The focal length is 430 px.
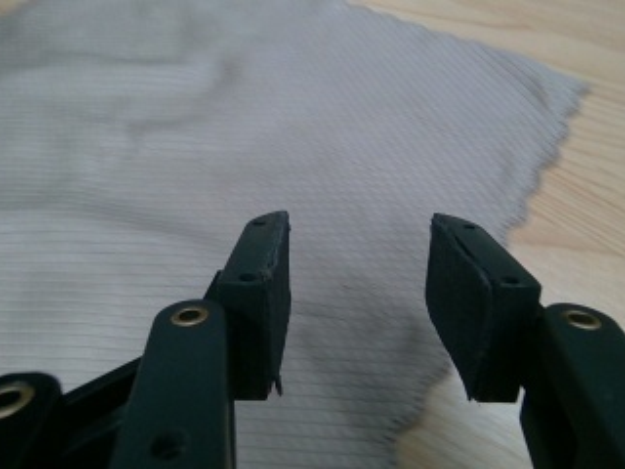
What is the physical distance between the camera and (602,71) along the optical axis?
164 millimetres

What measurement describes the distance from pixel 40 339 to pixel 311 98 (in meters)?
0.121

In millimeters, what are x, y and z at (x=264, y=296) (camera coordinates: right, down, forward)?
(-8, 10, 71)

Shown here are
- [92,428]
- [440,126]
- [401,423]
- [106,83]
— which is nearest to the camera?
[92,428]

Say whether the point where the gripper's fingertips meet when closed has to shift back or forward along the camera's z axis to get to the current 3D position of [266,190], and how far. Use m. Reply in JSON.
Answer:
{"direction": "forward", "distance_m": 0.031}

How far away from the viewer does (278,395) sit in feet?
0.358

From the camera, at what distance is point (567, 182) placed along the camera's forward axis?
0.137 meters

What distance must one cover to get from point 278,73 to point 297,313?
104mm

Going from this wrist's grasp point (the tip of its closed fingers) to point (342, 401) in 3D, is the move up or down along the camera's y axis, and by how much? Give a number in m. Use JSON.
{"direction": "down", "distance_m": 0.034}

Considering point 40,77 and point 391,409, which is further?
point 40,77

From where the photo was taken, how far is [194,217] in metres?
0.138

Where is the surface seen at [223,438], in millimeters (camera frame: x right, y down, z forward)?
(-10, 23, 47)

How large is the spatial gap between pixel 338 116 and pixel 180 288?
0.278 feet

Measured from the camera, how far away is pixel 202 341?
0.207 feet

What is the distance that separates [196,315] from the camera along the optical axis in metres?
0.071

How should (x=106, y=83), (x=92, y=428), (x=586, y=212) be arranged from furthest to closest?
(x=106, y=83) > (x=586, y=212) > (x=92, y=428)

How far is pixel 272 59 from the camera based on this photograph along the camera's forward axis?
7.06 inches

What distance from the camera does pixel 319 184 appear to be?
0.143m

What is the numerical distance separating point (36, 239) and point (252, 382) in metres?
0.103

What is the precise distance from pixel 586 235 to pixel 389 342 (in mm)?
71

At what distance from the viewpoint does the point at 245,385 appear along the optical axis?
74mm

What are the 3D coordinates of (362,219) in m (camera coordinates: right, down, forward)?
(0.016, -0.005, 0.135)

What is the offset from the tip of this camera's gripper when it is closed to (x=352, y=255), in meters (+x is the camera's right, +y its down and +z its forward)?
(0.000, -0.002, 0.017)

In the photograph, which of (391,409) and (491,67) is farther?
(491,67)

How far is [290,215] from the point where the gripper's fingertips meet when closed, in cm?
3.5

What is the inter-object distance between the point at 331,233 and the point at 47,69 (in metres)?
0.151

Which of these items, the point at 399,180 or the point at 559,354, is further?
the point at 399,180
